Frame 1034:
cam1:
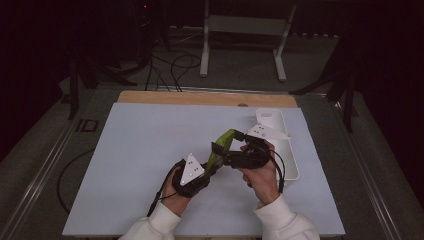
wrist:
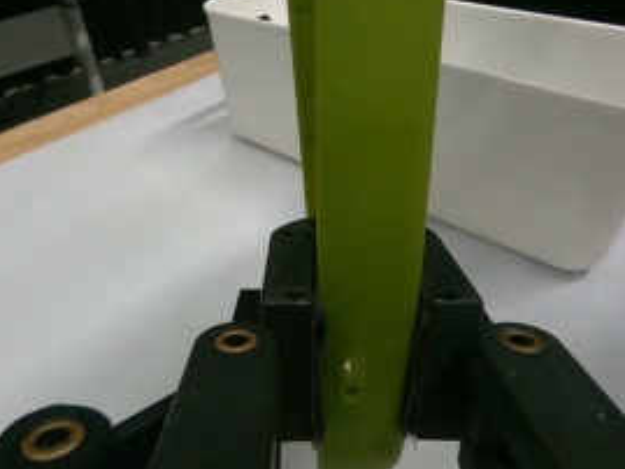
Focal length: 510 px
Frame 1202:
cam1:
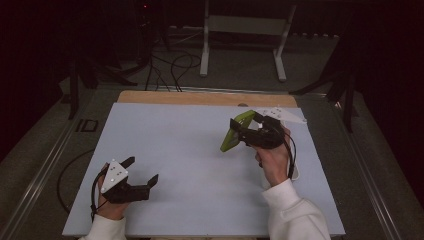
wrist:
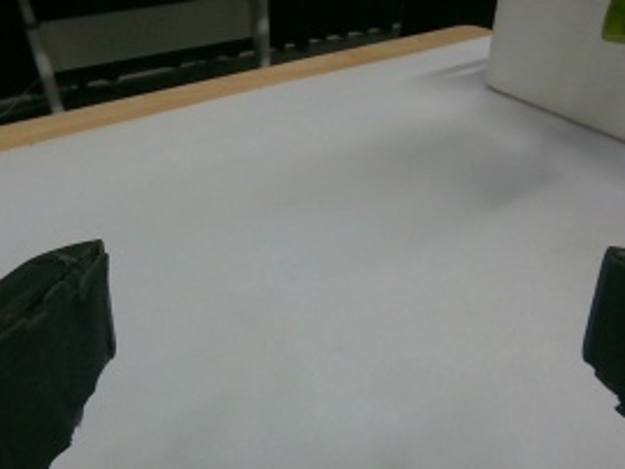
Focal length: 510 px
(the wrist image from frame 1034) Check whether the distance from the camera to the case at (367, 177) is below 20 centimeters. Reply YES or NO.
YES
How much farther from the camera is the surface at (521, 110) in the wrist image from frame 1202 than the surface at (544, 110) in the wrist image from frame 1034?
22 centimeters
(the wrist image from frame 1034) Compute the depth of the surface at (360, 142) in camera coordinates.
7 centimeters
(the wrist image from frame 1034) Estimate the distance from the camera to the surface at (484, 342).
7 centimeters
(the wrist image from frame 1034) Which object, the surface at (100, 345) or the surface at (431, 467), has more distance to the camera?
the surface at (100, 345)
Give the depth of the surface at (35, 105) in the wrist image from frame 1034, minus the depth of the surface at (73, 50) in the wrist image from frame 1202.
33 centimeters
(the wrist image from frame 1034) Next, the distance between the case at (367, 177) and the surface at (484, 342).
3 centimeters
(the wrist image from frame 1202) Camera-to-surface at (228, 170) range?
35 centimeters
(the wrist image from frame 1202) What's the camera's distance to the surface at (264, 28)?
183 centimeters
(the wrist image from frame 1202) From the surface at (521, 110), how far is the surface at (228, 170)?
26 centimeters
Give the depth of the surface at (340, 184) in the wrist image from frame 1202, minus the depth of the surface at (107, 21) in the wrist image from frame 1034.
-181 centimeters
